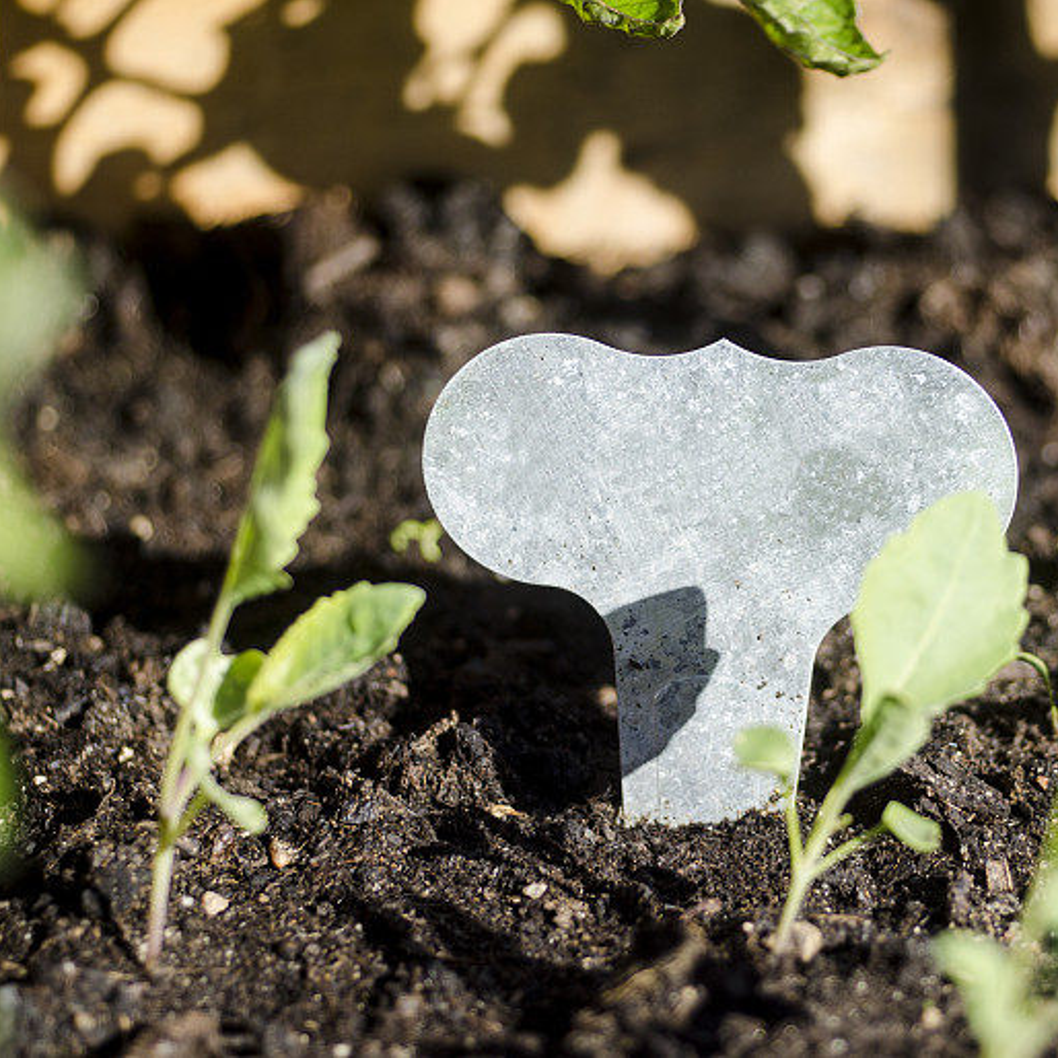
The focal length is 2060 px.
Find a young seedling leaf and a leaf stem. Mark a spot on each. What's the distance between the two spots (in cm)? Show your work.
Young seedling leaf: at (283, 478), depth ≈ 25.5 cm
Leaf stem: at (812, 857), depth ≈ 27.7 cm
Gap across the image ≈ 8.3 cm
Depth gap = 27.7 − 25.5 = 2.2 cm
Distance = √(gap across the image² + depth gap²) = √(8.3² + 2.2²) = 8.6 cm
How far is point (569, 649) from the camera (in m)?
0.396
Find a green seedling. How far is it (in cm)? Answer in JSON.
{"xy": [295, 655], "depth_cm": 27.5}
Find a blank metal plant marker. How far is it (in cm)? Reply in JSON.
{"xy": [704, 519], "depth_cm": 32.0}
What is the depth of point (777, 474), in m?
0.321
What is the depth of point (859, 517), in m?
0.321
